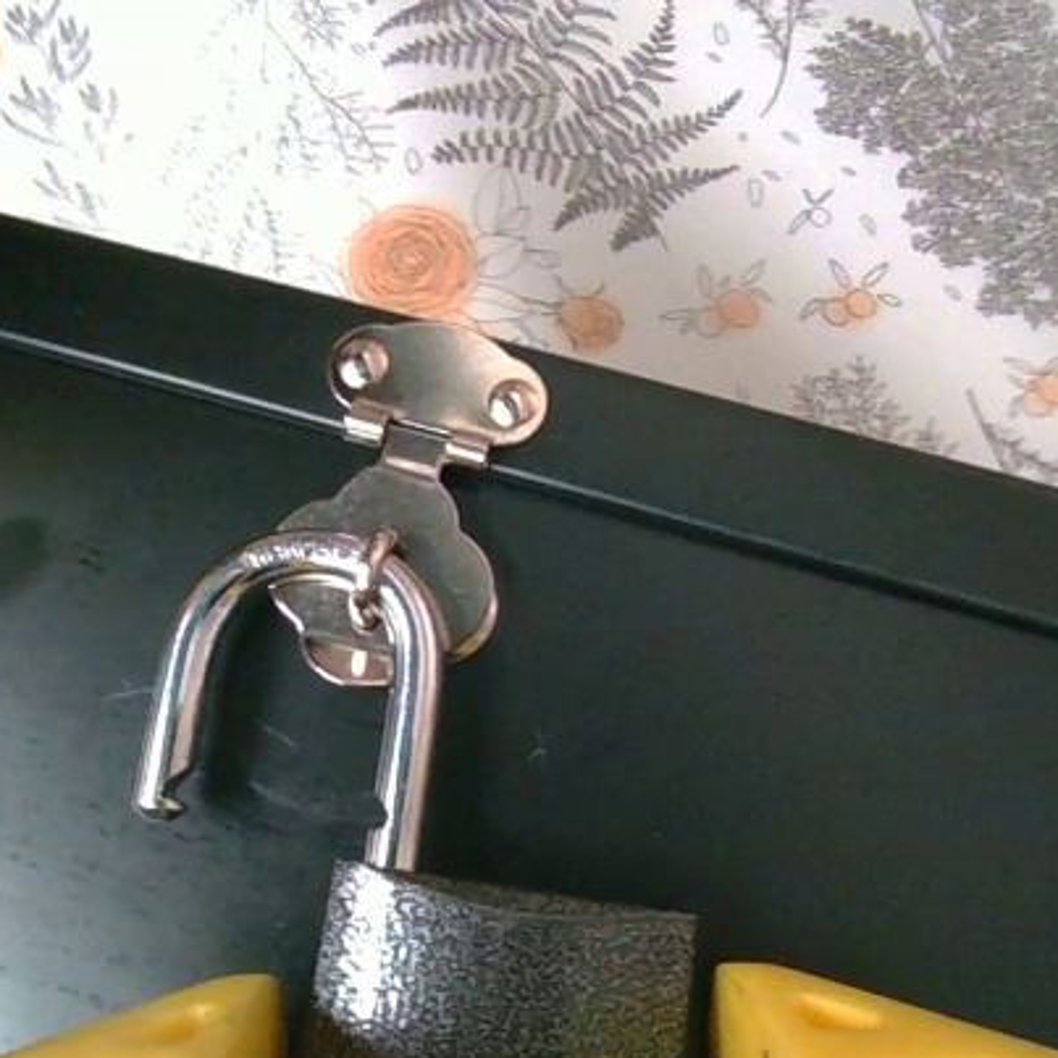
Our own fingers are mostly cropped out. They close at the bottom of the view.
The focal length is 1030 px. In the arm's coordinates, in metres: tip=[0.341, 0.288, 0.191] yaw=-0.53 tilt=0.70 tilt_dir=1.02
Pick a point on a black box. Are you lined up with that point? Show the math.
Black box: pixel (951, 762)
Going straight down, the gripper lands at: (498, 1019)
Gap right in the image ~ 0.045 m
Gap up in the image ~ 0.023 m
Image right, in the arm's axes = (cos(yaw), sin(yaw)) = (cos(-0.53), sin(-0.53)) = (0.863, -0.506)
Image up, in the arm's axes = (-sin(yaw), cos(yaw)) = (0.506, 0.863)
Move = gap right * image right + gap up * image up = 0.045 * (0.863, -0.506) + 0.023 * (0.506, 0.863) = (0.050, -0.003) m
Target = tip + move = (0.341, 0.288) + (0.050, -0.003) = (0.391, 0.285) m
Distance to move = sqrt(0.050**2 + (-0.003)**2) = 0.050 m
Lined up (within 0.02 m)? 0.050 >= 0.02, so no
